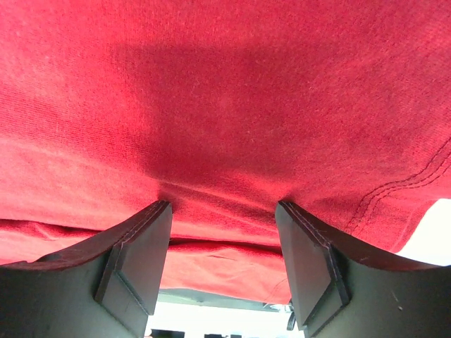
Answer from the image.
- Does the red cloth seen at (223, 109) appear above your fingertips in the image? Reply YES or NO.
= YES.
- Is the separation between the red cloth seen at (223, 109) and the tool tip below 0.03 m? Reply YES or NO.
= NO.
